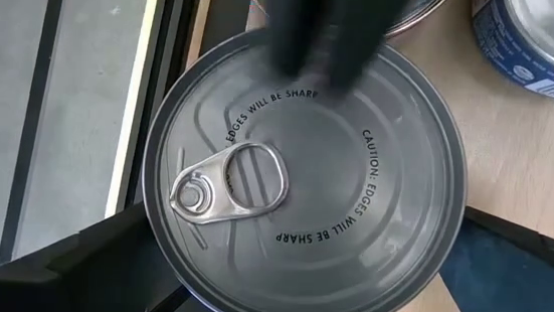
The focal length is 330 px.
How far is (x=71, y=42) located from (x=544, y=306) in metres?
1.403

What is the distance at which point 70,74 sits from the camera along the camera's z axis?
114.5cm

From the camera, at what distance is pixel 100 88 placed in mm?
1121

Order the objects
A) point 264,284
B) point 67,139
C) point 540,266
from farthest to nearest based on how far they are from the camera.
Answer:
point 67,139, point 264,284, point 540,266

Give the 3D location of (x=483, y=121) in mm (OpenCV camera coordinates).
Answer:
(87, -15, 139)

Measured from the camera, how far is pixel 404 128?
8.9 centimetres

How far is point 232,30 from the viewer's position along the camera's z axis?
187 mm

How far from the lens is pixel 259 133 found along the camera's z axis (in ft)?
0.295

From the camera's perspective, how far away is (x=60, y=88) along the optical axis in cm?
115.8

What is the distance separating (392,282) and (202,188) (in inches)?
2.15

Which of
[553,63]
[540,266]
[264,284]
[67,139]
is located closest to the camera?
[540,266]

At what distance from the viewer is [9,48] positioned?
1165mm

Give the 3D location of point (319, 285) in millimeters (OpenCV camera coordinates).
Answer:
(11, 34, 85)

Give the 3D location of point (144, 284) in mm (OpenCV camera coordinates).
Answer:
(-35, 34, 85)

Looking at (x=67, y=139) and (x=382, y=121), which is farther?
(x=67, y=139)

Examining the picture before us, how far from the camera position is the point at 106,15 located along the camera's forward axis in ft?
3.605

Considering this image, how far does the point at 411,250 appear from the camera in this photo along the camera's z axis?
8.4cm

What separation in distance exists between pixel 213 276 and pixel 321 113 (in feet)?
0.172

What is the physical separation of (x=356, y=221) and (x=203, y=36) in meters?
0.152

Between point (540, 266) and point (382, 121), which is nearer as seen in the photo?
point (540, 266)

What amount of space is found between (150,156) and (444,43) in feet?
0.424

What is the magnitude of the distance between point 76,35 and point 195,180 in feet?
4.362

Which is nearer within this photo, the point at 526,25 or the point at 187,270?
the point at 187,270
